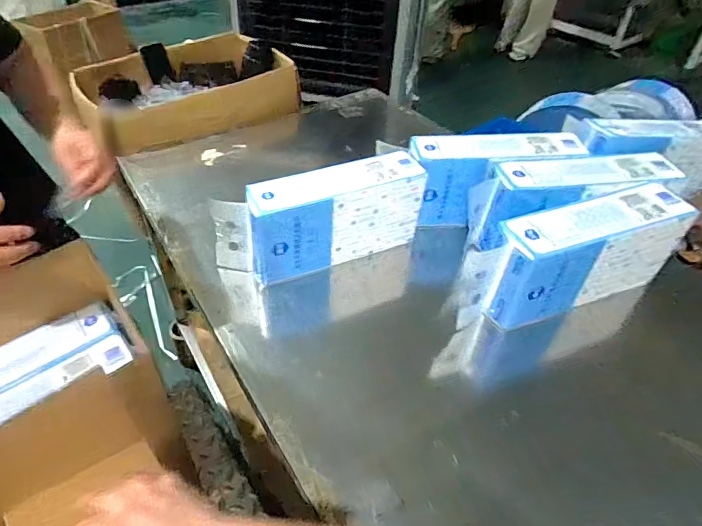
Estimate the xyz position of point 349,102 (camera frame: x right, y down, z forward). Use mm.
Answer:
(-8, -468, 1318)

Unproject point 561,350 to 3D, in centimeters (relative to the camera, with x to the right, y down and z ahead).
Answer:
(34.2, 14.1, 80.1)

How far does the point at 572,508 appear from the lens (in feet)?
2.157

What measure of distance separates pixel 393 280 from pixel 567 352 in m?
0.312

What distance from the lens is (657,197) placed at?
0.776m

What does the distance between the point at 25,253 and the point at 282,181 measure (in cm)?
38.6

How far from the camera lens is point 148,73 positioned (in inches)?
50.13

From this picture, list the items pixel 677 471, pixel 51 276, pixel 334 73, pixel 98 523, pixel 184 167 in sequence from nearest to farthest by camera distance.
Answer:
pixel 98 523
pixel 677 471
pixel 51 276
pixel 184 167
pixel 334 73

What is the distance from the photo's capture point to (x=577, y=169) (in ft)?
2.606

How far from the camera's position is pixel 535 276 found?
2.314ft

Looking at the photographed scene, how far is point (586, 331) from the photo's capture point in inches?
31.79

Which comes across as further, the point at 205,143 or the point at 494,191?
the point at 205,143

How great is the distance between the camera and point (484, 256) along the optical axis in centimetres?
70.7

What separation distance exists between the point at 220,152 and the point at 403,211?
50.4cm

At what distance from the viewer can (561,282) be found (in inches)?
28.69

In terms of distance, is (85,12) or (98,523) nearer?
(98,523)

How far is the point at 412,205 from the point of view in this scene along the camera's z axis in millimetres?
829

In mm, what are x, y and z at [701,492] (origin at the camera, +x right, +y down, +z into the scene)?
(454, 298, 667)

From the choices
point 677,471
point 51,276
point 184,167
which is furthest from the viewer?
point 184,167

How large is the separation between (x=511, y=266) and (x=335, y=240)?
11.13 inches

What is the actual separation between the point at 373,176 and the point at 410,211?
106mm

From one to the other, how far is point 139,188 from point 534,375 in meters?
0.853

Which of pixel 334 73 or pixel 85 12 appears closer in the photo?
pixel 85 12
